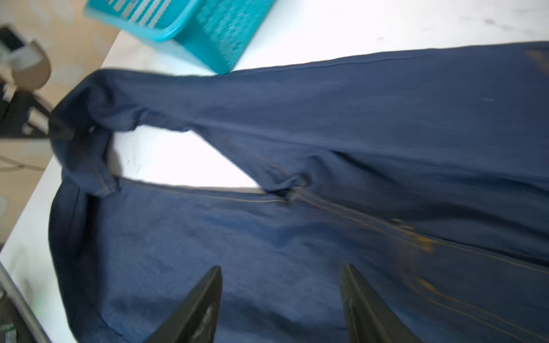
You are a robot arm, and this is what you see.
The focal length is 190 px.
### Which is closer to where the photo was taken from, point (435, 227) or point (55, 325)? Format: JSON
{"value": "point (435, 227)"}

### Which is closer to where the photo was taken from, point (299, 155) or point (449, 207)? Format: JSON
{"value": "point (449, 207)"}

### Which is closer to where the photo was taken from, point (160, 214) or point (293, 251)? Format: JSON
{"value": "point (293, 251)"}

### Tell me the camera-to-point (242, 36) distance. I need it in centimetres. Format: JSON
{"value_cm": 28.9}

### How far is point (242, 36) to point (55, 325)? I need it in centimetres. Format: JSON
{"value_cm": 48.6}

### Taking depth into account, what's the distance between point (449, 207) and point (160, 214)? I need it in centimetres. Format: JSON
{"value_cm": 32.4}

